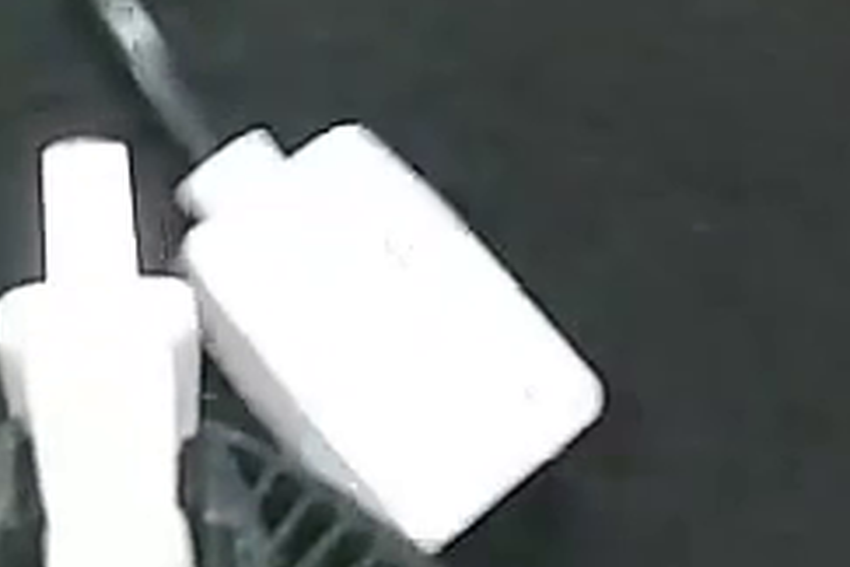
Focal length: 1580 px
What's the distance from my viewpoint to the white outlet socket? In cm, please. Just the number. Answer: 18.8
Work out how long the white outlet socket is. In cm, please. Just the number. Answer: 5.6
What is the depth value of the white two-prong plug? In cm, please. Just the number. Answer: 12.1
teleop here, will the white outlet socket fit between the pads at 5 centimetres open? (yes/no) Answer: yes
